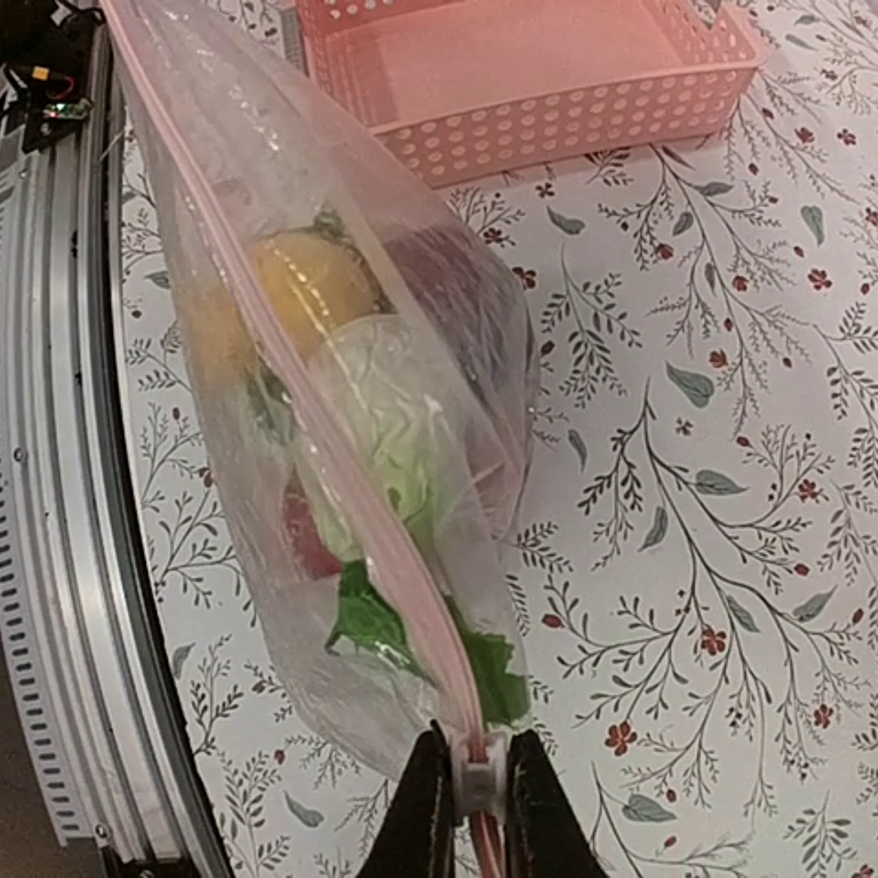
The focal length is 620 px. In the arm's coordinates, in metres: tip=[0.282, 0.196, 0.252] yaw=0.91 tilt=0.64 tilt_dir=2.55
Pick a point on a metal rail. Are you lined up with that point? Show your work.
Metal rail: pixel (48, 458)
Going straight down, the gripper lands at: (501, 619)
Error right in the image: about -0.318 m
Error up in the image: about 0.100 m
Image right, in the arm's axes = (cos(yaw), sin(yaw)) = (cos(0.91), sin(0.91)) = (0.614, 0.790)
Image up, in the arm's axes = (-sin(yaw), cos(yaw)) = (-0.790, 0.614)
Move = error right * image right + error up * image up = -0.318 * (0.614, 0.790) + 0.100 * (-0.790, 0.614) = (-0.274, -0.190) m
Target = tip + move = (0.282, 0.196) + (-0.274, -0.190) = (0.008, 0.006) m
Length of the move = sqrt((-0.274)^2 + (-0.190)^2) = 0.333 m
Lined up (within 0.02 m)? 0.333 >= 0.02, so no
